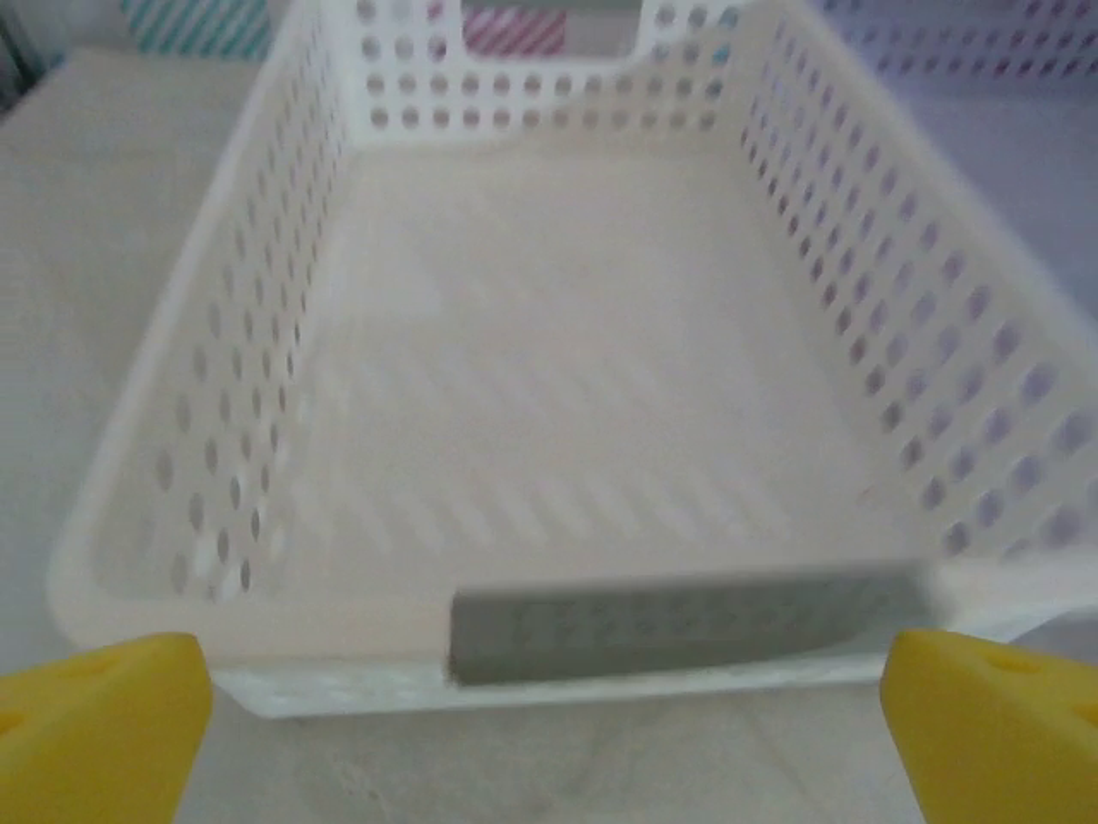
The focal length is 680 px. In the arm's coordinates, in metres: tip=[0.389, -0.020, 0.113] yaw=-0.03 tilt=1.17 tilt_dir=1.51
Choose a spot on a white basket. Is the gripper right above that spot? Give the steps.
White basket: at (676, 313)
Spot straight below the gripper: (516, 812)
Gap right in the image ≈ 0.062 m
Gap up in the image ≈ 0.177 m
Image right, in the arm's axes = (cos(yaw), sin(yaw)) = (cos(-0.03), sin(-0.03)) = (1.000, -0.030)
Image up, in the arm's axes = (-sin(yaw), cos(yaw)) = (0.030, 1.000)
Move = gap right × image right + gap up × image up = 0.062 × (1.000, -0.030) + 0.177 × (0.030, 1.000) = (0.067, 0.175) m
New position = tip + move = (0.389, -0.020) + (0.067, 0.175) = (0.456, 0.155) m
Length of the move = √(0.067² + 0.175²) = 0.187 m
Lined up (within 0.02 m)? 0.187 ≥ 0.02, so no
